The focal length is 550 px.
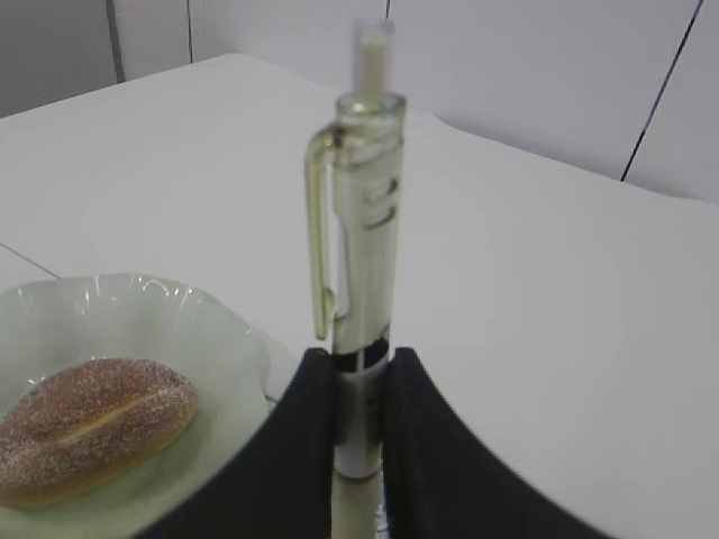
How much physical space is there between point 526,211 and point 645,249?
0.134m

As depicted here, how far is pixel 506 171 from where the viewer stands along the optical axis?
0.745 m

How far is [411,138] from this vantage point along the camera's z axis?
0.802 m

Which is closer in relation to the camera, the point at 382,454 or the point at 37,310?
the point at 382,454

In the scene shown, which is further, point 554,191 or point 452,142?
point 452,142

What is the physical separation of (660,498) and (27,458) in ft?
1.243

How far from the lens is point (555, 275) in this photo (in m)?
0.559

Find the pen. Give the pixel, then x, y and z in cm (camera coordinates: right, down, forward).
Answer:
(365,236), at (0.1, -0.2, 10.0)

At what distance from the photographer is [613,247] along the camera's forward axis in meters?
0.615

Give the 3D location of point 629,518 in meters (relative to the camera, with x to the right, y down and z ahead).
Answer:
(0.169, 0.171, 0.350)

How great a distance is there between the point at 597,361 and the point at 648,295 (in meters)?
0.128

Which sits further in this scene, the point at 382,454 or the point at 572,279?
the point at 572,279

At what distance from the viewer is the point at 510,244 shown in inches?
23.53

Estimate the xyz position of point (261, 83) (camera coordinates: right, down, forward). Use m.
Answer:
(-0.165, -0.270, 0.910)

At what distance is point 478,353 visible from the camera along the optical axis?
17.96 inches

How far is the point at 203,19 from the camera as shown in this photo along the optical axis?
1.039 meters

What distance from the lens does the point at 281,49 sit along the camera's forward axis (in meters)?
0.979

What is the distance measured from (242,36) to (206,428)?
83.4 cm
